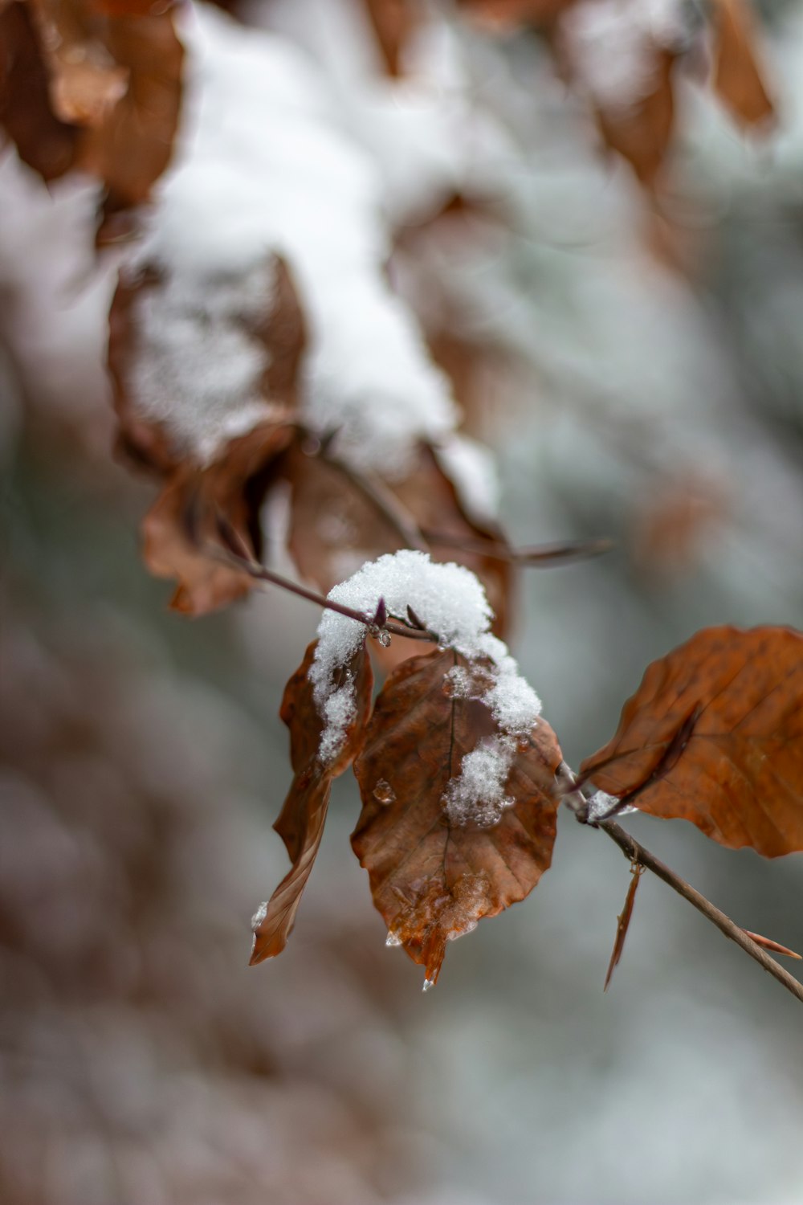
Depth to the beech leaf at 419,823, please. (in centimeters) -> 19.4 cm
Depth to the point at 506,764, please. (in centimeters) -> 19.5 cm
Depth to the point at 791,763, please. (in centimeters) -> 19.6 cm
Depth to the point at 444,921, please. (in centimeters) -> 18.9 cm
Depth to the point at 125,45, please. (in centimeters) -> 28.5 cm
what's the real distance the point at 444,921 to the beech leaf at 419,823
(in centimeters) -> 1.7 cm
